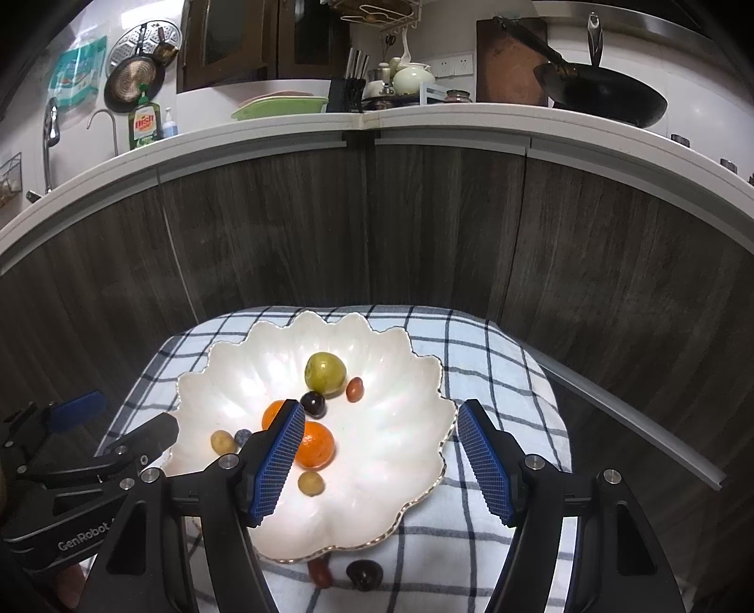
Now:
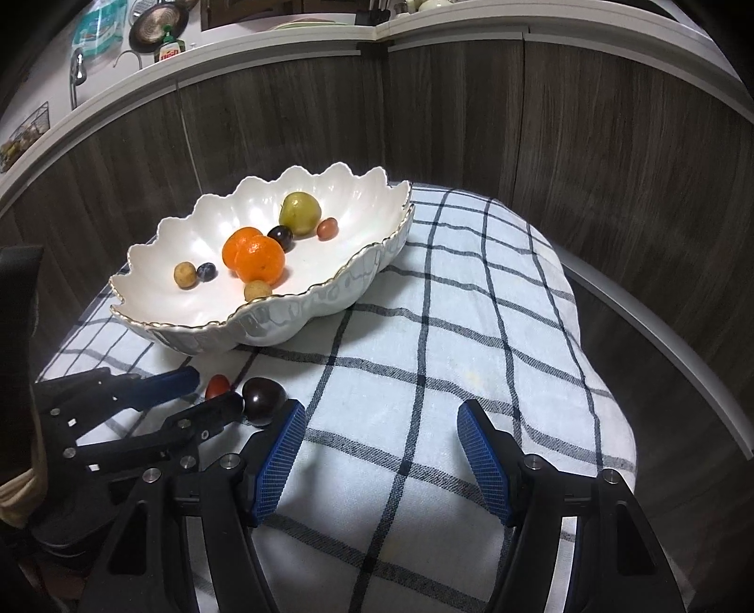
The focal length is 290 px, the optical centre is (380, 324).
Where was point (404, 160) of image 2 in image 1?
[389, 256]
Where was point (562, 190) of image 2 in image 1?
[553, 303]
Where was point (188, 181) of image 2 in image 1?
[175, 289]
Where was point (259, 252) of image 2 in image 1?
[313, 443]
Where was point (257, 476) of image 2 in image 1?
on the gripper
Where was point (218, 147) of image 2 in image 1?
[204, 252]
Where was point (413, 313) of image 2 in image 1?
[455, 479]
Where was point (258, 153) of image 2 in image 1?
[245, 257]
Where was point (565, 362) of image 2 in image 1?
hidden
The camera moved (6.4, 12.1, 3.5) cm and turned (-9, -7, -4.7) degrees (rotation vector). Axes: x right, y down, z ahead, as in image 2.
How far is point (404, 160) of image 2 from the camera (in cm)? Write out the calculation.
In image 1: (389, 256)
Lens distortion: too large to triangulate
Depth by eye ≈ 59.3 cm
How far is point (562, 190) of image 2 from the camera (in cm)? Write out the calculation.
In image 1: (553, 303)
Lens distortion: too large to triangulate
Depth by eye ≈ 31.7 cm
